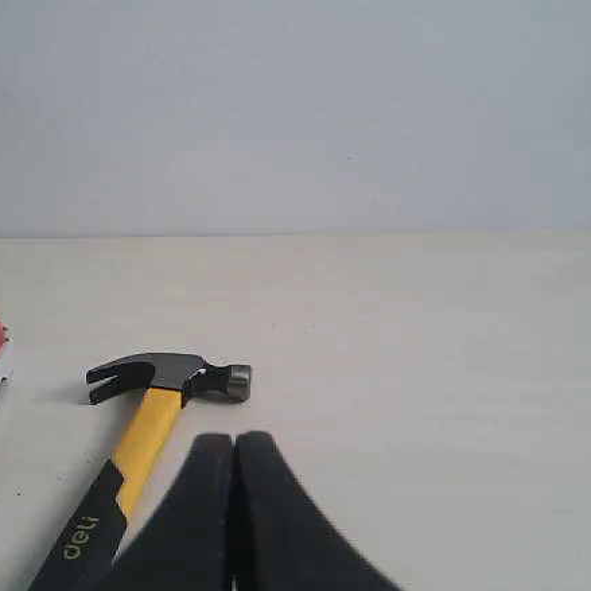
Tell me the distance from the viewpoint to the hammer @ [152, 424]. 40.3 centimetres
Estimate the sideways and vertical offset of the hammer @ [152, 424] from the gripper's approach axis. 4.4 centimetres to the left, 14.0 centimetres down
